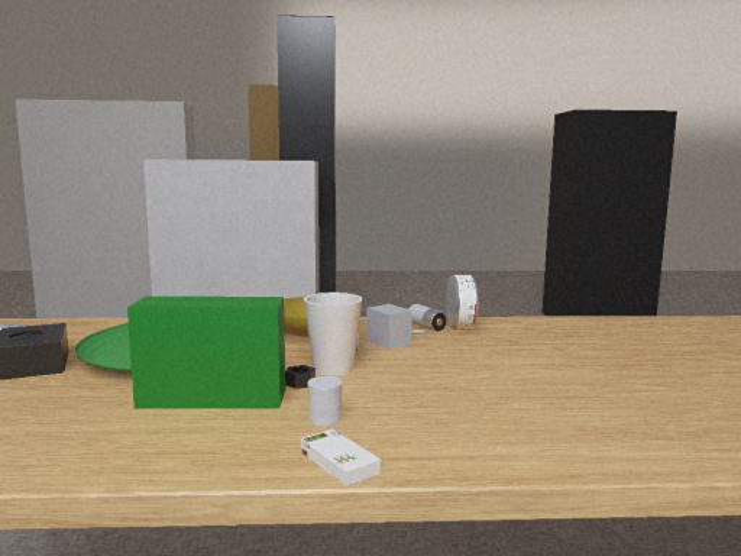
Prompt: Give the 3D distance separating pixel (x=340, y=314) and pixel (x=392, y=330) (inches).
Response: 5.7

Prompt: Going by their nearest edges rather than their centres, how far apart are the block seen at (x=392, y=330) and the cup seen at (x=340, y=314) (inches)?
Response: 3.1

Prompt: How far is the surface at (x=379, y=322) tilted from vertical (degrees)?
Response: 0

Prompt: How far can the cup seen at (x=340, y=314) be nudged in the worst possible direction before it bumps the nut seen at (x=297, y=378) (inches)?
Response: 0.8

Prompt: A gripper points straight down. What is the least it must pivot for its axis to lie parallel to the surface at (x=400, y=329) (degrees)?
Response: 0

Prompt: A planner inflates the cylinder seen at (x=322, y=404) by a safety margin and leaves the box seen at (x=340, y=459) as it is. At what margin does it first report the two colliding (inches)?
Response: 1.4

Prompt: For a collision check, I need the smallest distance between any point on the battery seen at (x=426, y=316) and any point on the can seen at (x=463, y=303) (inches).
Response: 0.3

